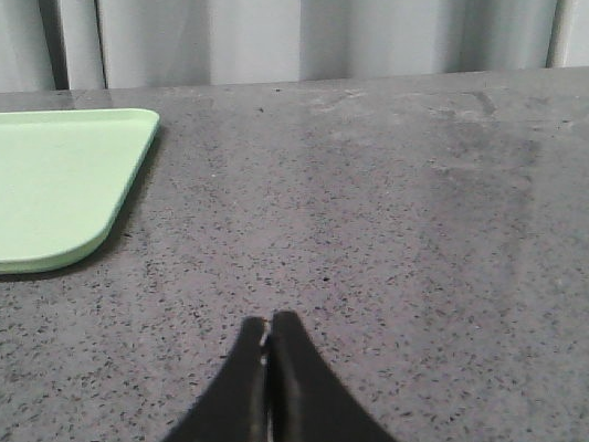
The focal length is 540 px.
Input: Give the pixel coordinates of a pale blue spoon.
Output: I can't find the pale blue spoon in this picture.
Input: how about the tray, is it farther than 74 centimetres from the camera
Return a boolean.
Output: False
